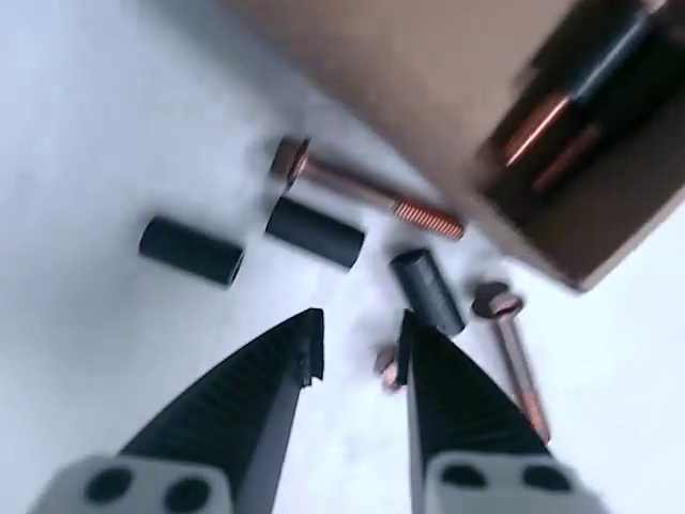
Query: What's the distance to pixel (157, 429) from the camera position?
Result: 0.089 meters
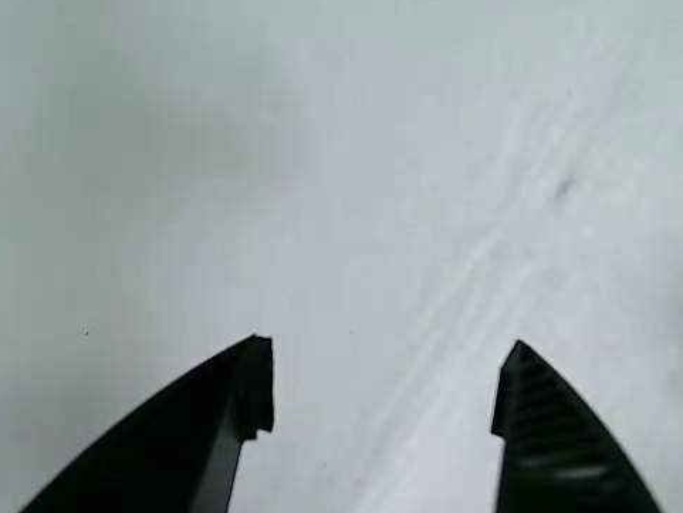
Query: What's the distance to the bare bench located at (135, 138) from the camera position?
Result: 0.272 meters
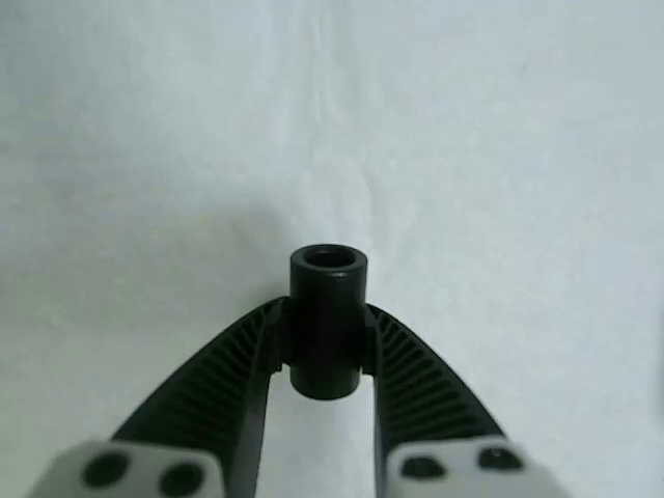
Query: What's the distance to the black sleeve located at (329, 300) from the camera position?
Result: 0.121 meters
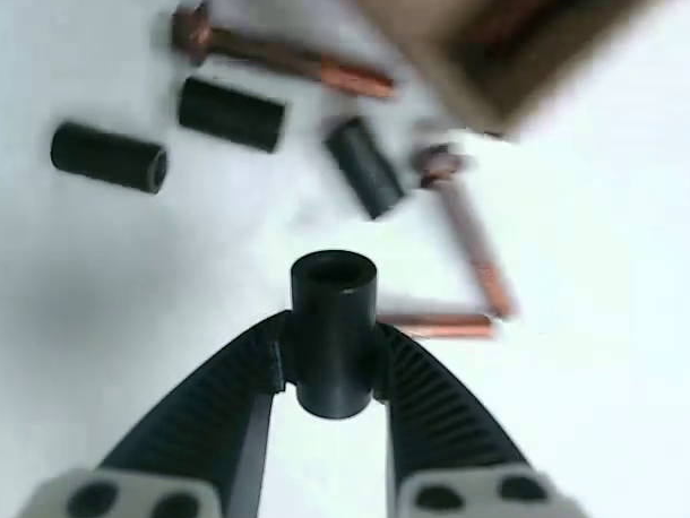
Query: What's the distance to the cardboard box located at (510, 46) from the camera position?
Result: 0.161 meters
